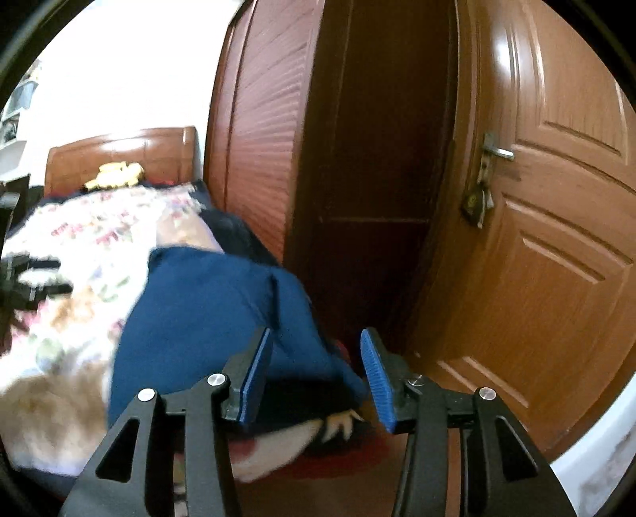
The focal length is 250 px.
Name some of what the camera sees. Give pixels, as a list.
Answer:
- wooden door [557, 239]

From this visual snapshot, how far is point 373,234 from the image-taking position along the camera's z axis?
0.623m

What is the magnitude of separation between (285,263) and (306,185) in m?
0.176

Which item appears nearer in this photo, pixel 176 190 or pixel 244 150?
pixel 244 150

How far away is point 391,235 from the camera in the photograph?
0.657 metres

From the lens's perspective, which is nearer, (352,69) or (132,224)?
(352,69)

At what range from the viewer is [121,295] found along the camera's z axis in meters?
0.368

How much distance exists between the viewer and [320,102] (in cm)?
41.5

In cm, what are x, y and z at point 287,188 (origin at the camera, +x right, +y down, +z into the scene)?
(-5.8, -17.3, 51.1)

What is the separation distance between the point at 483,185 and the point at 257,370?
29.24 inches

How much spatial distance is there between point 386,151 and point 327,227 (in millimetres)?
245

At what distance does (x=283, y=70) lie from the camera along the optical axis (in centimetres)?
46.7

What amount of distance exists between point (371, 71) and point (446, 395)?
0.611 metres

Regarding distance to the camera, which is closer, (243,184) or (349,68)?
(349,68)

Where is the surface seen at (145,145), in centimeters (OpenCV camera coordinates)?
(-128.3, -93.4, 136.3)

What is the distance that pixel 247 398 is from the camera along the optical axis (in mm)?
68

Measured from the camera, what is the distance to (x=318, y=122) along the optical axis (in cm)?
43.4

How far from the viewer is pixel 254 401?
74 mm
